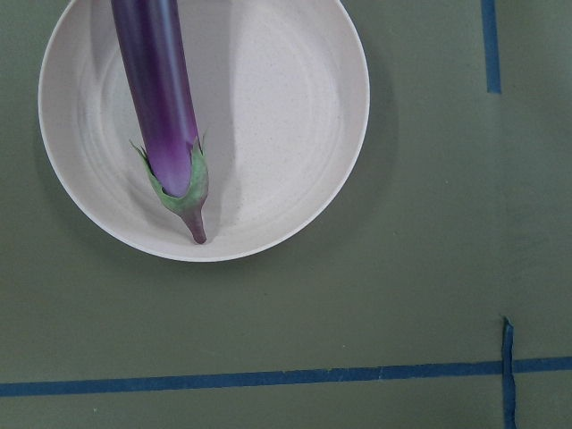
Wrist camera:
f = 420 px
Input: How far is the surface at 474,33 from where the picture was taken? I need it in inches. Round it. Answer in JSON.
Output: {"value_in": 12}
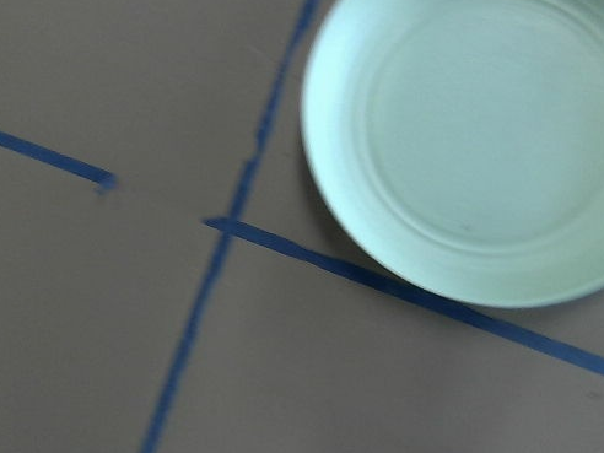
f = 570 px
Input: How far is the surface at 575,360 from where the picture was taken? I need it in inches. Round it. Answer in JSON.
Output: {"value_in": 13}
